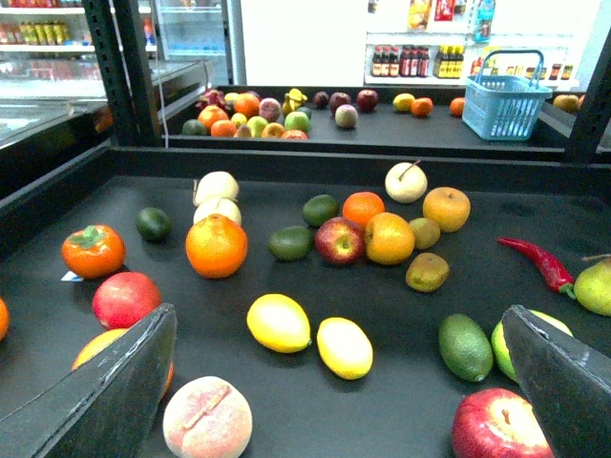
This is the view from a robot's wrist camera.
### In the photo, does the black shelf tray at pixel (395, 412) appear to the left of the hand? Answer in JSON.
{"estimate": false}

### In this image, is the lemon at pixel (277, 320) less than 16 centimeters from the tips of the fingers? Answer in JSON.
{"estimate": false}

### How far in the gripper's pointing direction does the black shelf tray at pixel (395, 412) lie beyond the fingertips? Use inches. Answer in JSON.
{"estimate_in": 7.4}

